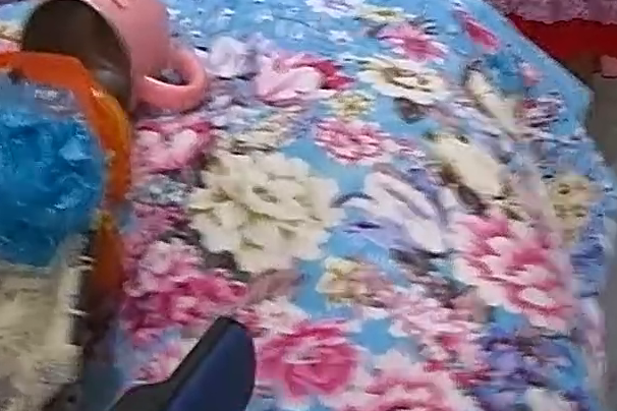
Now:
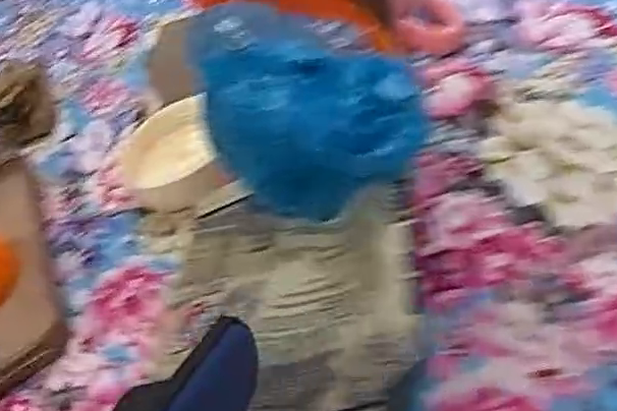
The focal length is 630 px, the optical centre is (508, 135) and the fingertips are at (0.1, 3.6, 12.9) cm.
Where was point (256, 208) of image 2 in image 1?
out of view
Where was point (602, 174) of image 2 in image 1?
[286, 222]
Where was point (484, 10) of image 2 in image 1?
[229, 65]
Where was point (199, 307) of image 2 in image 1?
out of view
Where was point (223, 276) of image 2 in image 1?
out of view
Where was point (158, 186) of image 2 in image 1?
out of view
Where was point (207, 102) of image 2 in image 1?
out of view
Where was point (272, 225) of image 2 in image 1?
[4, 270]
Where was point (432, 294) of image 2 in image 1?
[134, 331]
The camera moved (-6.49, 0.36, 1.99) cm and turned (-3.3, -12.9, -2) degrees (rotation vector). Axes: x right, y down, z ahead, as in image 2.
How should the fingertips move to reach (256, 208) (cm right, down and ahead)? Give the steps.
Match in image 1: out of view, so can't triangulate
Depth ≈ 19.0 cm
Right of the camera ≈ -8.1 cm
Down from the camera ≈ 2.4 cm
Offset = (right, down, depth) - fingertips = (-8.1, 2.4, 19.0) - (0.1, 3.6, 12.9) = (-8.2, -1.2, 6.1) cm
Between the fingers? no
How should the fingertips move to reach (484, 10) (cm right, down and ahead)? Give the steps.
Match in image 1: (229, 65)
Lens distortion: too large to triangulate
Depth ≈ 33.0 cm
Right of the camera = (x - centre x) · depth / focal length = (484 - 508) · 33.0 / 630 = -1.3 cm
Down from the camera = (y - centre y) · depth / focal length = (10 - 135) · 33.0 / 630 = -6.5 cm
Offset = (right, down, depth) - fingertips = (-1.3, -6.5, 33.0) - (0.1, 3.6, 12.9) = (-1.4, -10.1, 20.1) cm
Between the fingers? no
